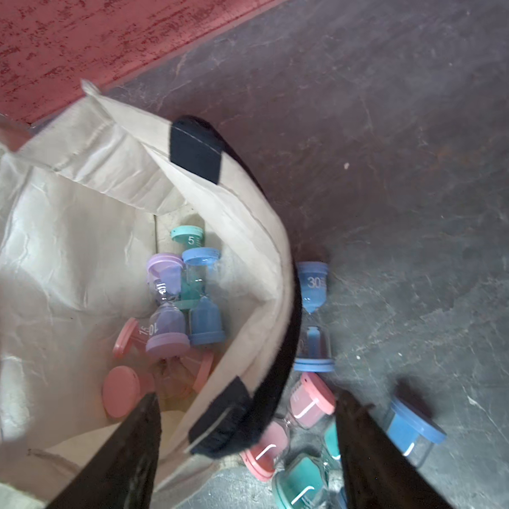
Question: Are the gripper fingertips closer than 430 mm to the canvas bag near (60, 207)? Write 1 for yes and 0 for no.
Answer: 1

